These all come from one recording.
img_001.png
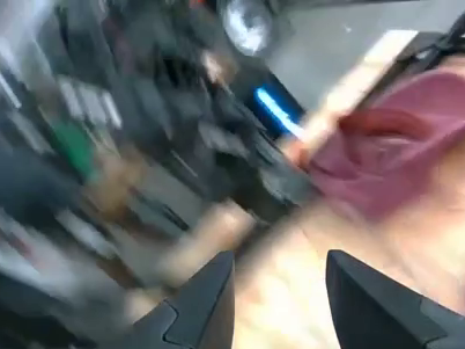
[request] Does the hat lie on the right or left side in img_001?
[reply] right
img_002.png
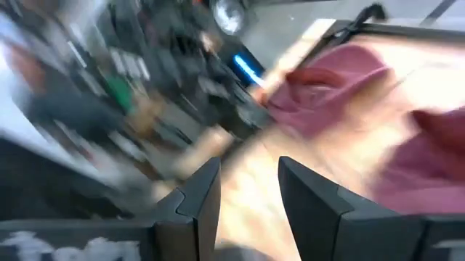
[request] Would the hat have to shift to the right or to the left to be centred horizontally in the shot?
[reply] left
